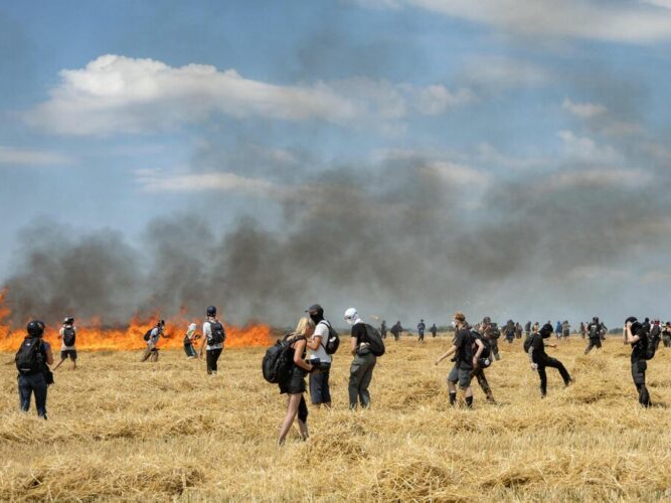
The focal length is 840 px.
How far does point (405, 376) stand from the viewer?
22.7 metres

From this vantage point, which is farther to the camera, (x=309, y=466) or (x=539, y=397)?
(x=539, y=397)

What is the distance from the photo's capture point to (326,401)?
48.8 feet

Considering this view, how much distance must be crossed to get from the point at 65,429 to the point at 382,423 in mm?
5011

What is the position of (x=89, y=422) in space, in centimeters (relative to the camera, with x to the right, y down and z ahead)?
(-406, 281, 1403)

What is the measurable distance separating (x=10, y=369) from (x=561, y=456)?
23.6 m

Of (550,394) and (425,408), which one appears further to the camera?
(550,394)

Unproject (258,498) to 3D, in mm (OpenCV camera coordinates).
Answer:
(-798, 2551, 8719)

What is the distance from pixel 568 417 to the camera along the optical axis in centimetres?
1408

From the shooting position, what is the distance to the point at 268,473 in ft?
31.1

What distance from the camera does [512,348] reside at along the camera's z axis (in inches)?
1956

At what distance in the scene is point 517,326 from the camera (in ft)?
219

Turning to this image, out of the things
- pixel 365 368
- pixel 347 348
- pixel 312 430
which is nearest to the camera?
pixel 312 430

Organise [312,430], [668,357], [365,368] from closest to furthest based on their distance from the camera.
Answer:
1. [312,430]
2. [365,368]
3. [668,357]

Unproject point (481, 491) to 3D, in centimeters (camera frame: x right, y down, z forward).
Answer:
(154, 253, 881)

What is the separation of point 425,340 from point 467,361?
4854cm

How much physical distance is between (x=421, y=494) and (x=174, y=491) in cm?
274

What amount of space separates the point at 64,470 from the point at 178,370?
16.9m

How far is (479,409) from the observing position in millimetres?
15460

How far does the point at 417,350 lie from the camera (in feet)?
131

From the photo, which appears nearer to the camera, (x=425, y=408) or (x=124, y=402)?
(x=425, y=408)

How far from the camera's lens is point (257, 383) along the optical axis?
21.0 meters

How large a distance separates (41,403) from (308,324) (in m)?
5.65
